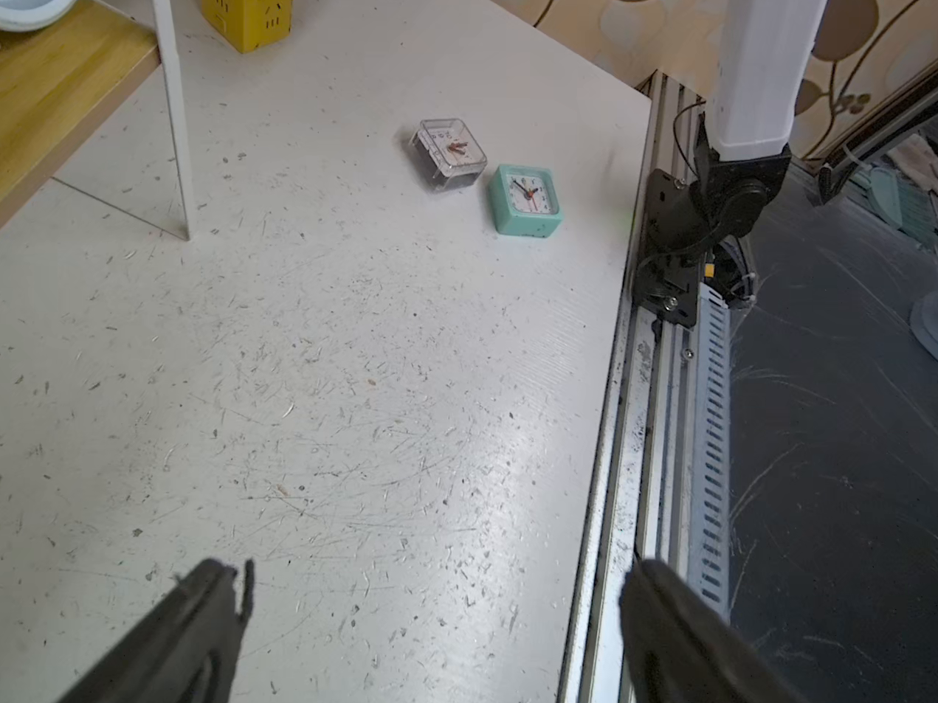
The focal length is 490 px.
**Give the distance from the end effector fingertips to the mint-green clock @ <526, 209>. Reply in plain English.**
Roughly 40.2 cm.

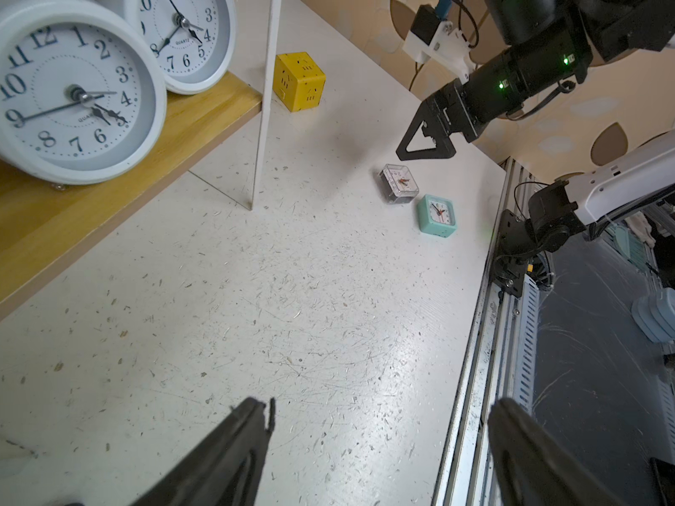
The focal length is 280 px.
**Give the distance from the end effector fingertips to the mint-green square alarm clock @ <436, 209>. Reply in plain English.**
Roughly 42.7 cm.

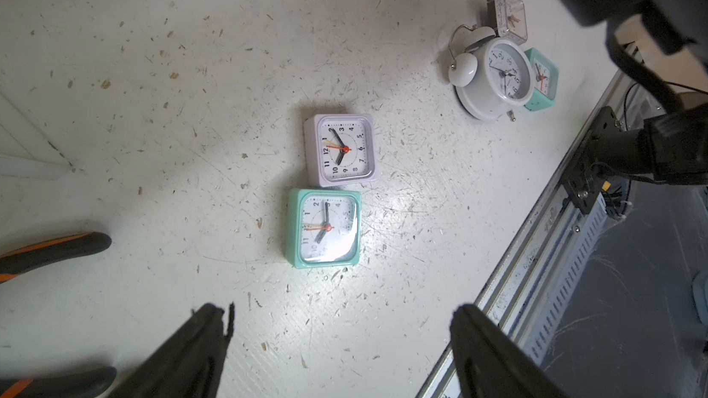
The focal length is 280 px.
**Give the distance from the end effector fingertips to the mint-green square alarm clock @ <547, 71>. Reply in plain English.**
Roughly 44.7 cm.

